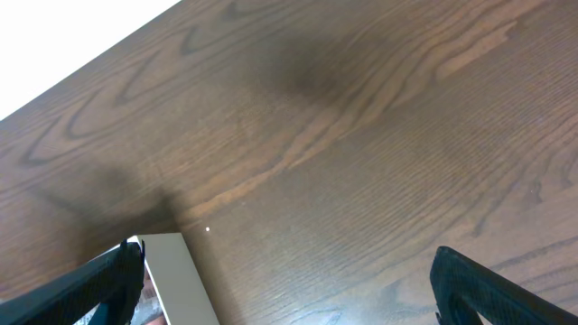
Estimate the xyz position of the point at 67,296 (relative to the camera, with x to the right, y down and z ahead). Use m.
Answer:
(-0.050, 0.031, 0.067)

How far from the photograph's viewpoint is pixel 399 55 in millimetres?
390

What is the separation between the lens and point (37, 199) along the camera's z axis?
0.470 m

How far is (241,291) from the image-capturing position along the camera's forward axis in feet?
1.223

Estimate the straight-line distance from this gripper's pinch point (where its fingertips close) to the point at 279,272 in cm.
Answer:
29.2

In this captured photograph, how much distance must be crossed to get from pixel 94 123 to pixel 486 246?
0.581 meters

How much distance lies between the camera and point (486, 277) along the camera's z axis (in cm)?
7.1

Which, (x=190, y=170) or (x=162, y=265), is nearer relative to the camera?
(x=162, y=265)

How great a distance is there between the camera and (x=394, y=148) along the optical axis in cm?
36.8

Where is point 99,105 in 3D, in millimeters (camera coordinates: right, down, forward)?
(-309, -93, 482)

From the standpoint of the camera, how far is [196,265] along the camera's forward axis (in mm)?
393

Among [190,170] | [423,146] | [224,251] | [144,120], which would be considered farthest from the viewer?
[144,120]

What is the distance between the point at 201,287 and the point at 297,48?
0.357m

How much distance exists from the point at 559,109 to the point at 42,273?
0.730 m

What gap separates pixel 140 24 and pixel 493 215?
0.591 m

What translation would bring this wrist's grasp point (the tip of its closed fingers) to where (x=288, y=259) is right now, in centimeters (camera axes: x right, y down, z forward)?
(0.3, 8.9, 27.4)

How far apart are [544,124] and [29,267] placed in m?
0.733

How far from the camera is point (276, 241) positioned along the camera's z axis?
0.376m

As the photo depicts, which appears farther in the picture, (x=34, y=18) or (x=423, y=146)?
(x=34, y=18)

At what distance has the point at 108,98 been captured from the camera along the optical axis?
0.480m

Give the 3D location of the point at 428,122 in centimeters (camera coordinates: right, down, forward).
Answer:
(17.8, -4.9, 36.5)

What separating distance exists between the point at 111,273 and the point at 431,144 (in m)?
0.363

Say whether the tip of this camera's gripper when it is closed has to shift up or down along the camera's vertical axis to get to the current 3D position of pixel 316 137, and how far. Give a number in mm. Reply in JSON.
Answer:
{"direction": "up", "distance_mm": 66}

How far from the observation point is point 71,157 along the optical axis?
472mm

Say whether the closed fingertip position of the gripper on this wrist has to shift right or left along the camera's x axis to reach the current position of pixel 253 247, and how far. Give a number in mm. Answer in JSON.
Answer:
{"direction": "left", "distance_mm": 43}

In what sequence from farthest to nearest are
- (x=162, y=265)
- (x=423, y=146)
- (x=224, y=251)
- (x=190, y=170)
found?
(x=190, y=170), (x=224, y=251), (x=423, y=146), (x=162, y=265)

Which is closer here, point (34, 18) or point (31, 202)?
point (34, 18)
